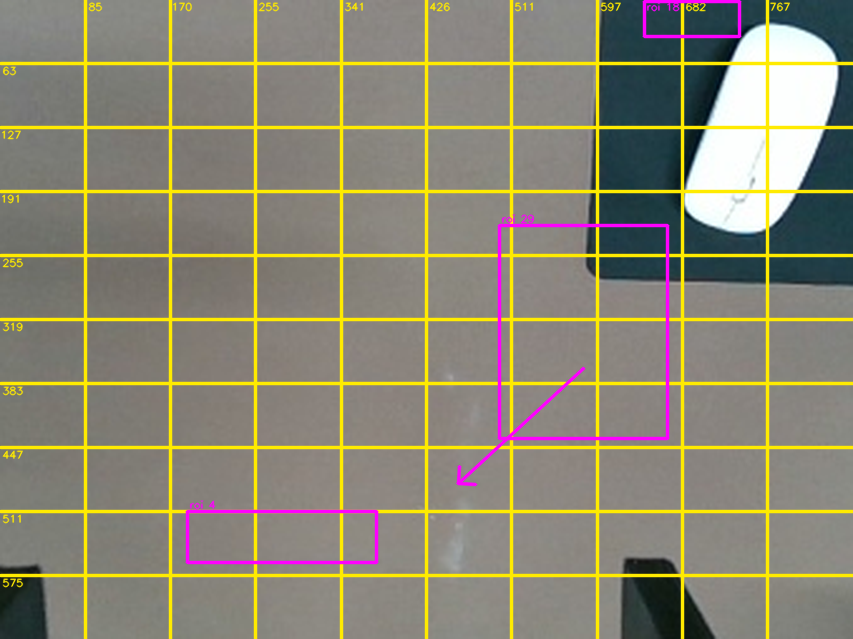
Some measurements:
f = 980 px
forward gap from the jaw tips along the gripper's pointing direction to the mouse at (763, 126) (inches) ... 13.7
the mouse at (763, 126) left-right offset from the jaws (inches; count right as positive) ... 7.8
